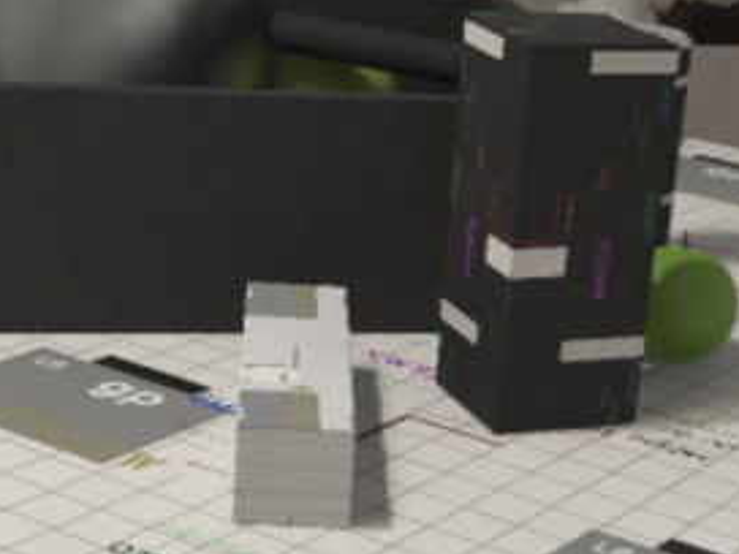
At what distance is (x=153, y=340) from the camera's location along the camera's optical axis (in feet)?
3.47

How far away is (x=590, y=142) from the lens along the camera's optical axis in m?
0.94

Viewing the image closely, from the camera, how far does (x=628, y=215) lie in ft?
3.14

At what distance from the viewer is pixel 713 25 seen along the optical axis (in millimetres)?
1715

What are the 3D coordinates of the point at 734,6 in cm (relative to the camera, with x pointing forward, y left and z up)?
(171.1, -28.7, 21.2)

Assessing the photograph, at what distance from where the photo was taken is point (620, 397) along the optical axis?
0.99 metres

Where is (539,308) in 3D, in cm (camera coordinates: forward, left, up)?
(95.5, -7.5, -1.4)

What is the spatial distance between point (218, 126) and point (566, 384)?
0.21 meters

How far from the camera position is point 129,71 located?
44.86 inches

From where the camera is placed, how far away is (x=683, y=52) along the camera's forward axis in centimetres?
118.7

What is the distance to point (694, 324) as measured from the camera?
105.1 cm

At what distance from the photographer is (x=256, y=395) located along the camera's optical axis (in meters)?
0.88

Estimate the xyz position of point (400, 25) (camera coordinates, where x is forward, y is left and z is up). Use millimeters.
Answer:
(1342, -19, 153)
